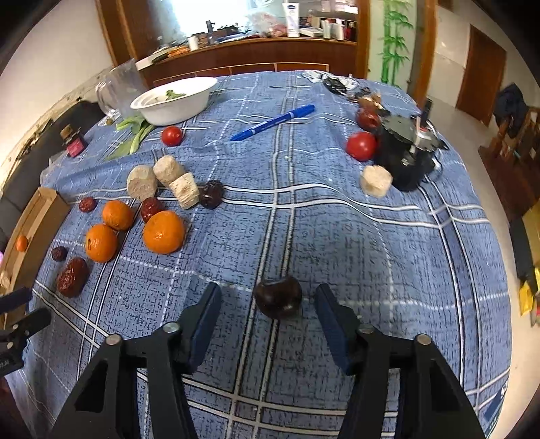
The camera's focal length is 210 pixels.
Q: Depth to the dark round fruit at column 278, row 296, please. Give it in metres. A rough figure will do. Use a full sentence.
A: From where the picture was taken, the dark round fruit at column 278, row 296 is about 0.11m away.
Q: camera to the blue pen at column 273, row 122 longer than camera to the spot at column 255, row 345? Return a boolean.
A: true
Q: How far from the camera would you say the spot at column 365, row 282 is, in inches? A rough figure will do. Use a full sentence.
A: From the viewpoint of this photo, the spot at column 365, row 282 is 5in away.
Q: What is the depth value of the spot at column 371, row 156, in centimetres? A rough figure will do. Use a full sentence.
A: The estimated depth of the spot at column 371, row 156 from the camera is 18cm.
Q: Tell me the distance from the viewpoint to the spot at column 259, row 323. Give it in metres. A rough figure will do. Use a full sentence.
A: The spot at column 259, row 323 sits 0.12m from the camera.
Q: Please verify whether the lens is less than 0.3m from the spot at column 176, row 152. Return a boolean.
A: true
